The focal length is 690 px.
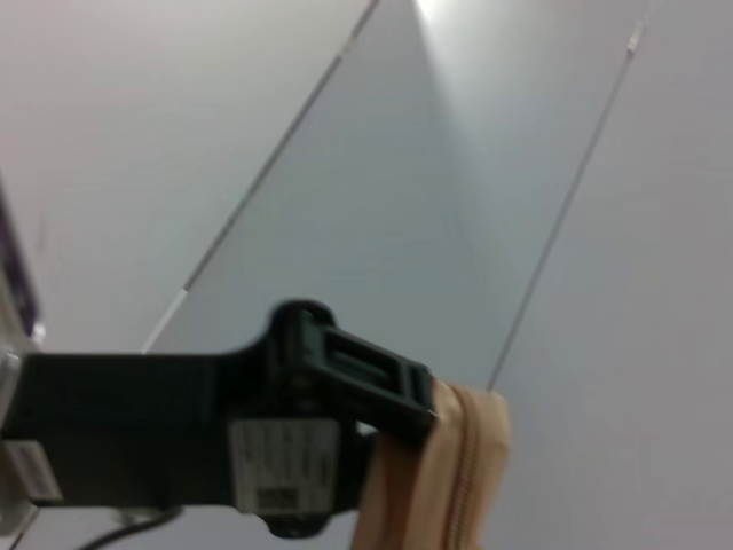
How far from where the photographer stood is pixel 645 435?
1.562ft

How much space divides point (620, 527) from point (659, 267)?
207 mm

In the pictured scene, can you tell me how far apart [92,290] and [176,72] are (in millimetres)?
259

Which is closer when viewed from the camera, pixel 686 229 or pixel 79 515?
pixel 686 229

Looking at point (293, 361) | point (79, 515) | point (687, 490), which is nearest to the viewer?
point (293, 361)

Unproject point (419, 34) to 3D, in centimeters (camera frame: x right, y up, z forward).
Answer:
(5.9, 31.4, 90.7)

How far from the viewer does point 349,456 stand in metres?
0.222

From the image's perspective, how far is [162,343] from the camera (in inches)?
29.97

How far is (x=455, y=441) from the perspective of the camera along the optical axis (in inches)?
8.49

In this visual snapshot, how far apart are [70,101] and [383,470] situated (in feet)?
2.024

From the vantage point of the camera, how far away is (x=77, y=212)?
0.715 meters

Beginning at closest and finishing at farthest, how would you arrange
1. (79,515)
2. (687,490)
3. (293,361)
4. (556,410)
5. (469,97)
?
(293,361) → (687,490) → (556,410) → (79,515) → (469,97)

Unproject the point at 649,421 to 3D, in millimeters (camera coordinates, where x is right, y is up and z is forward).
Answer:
(189, -99, 481)

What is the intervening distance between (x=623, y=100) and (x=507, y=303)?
24.7cm

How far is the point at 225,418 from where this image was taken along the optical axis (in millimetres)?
210

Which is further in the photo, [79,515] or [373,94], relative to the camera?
[373,94]

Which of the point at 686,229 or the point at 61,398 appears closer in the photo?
the point at 61,398

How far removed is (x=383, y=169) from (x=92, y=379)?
23.21 inches

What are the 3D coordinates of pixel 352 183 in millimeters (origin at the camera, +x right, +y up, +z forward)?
(-25, 105, 784)

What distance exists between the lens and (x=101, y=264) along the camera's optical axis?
737mm

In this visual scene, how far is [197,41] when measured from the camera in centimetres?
79.8

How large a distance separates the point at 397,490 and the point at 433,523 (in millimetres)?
14

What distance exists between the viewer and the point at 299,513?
0.784ft
